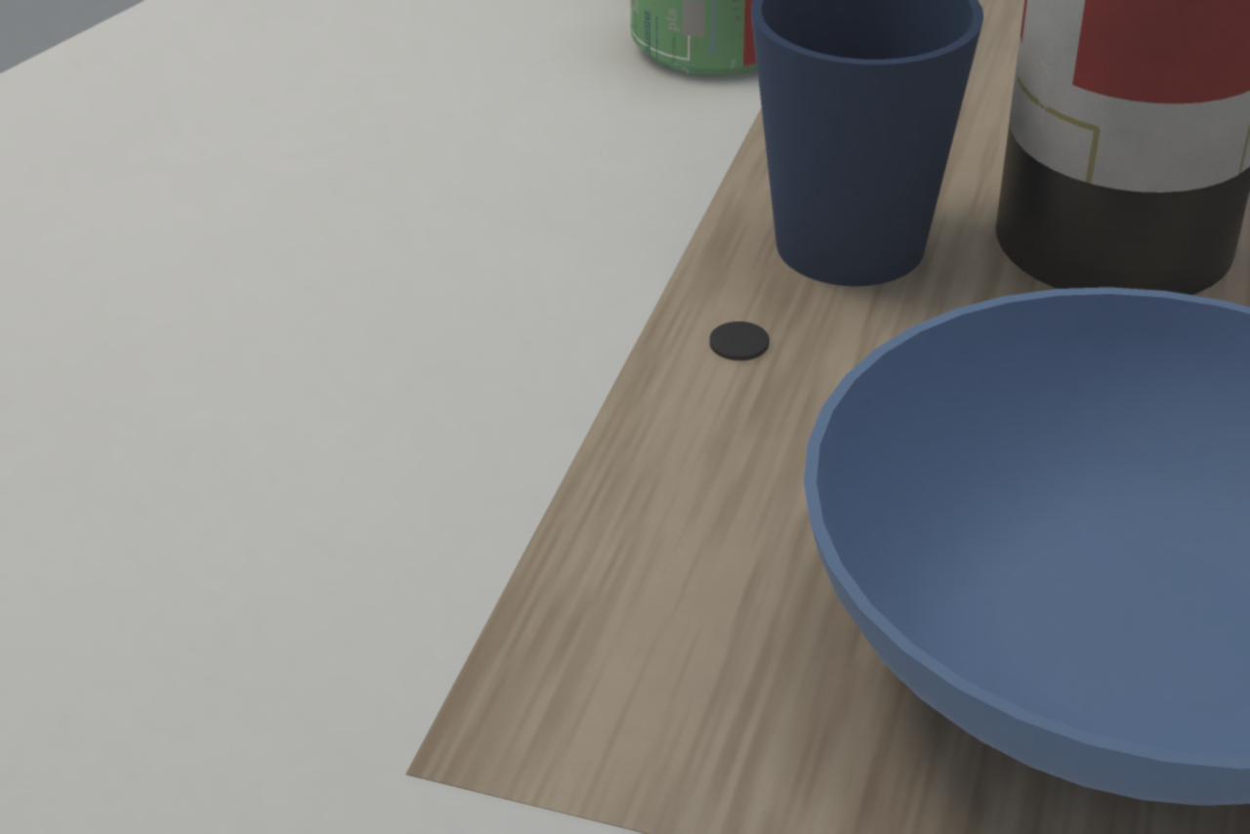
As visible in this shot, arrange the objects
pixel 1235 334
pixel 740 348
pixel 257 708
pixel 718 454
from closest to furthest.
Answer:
pixel 257 708, pixel 1235 334, pixel 718 454, pixel 740 348

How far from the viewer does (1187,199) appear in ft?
1.754

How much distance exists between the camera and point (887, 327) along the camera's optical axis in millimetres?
549

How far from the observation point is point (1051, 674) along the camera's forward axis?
43.0 cm

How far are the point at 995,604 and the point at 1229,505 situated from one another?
0.237ft

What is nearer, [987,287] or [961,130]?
[987,287]

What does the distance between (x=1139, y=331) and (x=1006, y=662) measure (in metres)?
0.104

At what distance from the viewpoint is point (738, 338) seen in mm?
543

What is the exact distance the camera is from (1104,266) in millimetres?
550

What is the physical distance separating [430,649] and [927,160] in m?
0.214

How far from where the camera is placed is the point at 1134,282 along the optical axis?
0.552 m

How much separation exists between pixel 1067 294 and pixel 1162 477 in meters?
0.054

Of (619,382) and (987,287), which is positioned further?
(987,287)

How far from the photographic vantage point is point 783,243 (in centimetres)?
57.3

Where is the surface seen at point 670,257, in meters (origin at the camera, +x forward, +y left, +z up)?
(0.582, -0.015, 0.052)

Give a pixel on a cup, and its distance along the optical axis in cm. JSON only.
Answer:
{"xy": [859, 127], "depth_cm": 52.3}

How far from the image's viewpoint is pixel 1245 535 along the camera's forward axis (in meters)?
0.464

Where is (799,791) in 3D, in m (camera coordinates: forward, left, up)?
(0.409, -0.040, -0.085)
